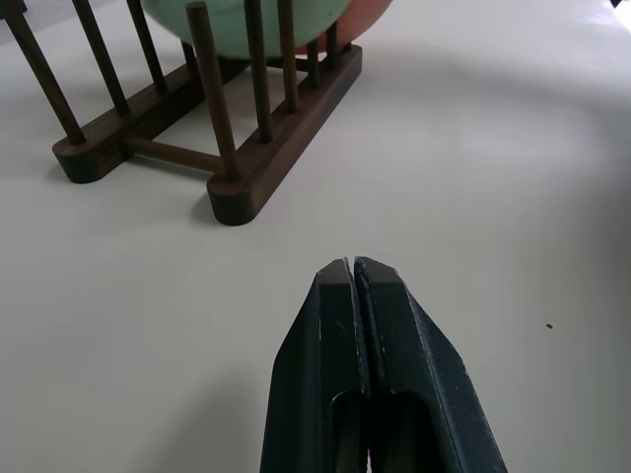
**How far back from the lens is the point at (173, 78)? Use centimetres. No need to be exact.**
about 28 cm

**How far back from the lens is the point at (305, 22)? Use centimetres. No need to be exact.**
about 21 cm

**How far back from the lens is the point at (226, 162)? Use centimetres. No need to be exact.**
about 18 cm

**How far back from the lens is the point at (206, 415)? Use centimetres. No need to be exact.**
about 13 cm

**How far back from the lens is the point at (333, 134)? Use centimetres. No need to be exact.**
about 25 cm

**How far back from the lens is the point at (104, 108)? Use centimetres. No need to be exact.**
about 29 cm

